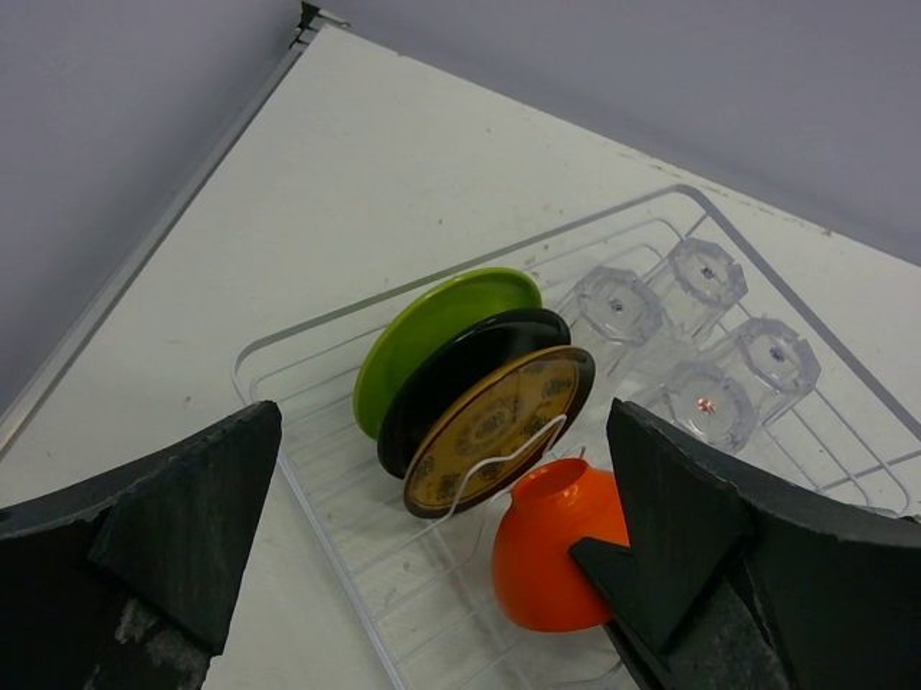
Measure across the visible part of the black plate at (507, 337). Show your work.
Real span: about 12.8 cm
Opposite edges: (377, 447), (548, 311)
Span in the image = sqrt((548 - 377)^2 + (447 - 311)^2) = 218 px
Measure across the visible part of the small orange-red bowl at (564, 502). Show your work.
Real span: about 9.2 cm
Opposite edges: (542, 630), (580, 459)
Span in the image = sqrt((580 - 542)^2 + (630 - 459)^2) = 175 px
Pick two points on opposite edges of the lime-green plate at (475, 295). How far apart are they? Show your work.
Real span: about 12.8 cm
Opposite edges: (353, 403), (518, 270)
Span in the image = sqrt((518 - 353)^2 + (403 - 270)^2) = 212 px
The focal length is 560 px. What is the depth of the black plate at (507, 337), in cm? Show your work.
Distance = focal length * real span / span in the image = 560 * 12.8 / 218 = 32.9 cm
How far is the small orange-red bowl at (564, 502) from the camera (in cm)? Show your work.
Distance = focal length * real span / span in the image = 560 * 9.2 / 175 = 29.4 cm
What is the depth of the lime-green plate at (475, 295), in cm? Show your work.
Distance = focal length * real span / span in the image = 560 * 12.8 / 212 = 33.8 cm
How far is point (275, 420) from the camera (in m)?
0.150
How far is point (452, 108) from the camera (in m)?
0.620
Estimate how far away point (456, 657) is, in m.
0.359
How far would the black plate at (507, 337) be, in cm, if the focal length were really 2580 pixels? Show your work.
Distance = focal length * real span / span in the image = 2580 * 12.8 / 218 = 151.5 cm
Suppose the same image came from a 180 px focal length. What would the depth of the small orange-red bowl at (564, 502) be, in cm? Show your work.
Distance = focal length * real span / span in the image = 180 * 9.2 / 175 = 9.5 cm
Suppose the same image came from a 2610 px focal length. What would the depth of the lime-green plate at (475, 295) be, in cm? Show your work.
Distance = focal length * real span / span in the image = 2610 * 12.8 / 212 = 157.6 cm
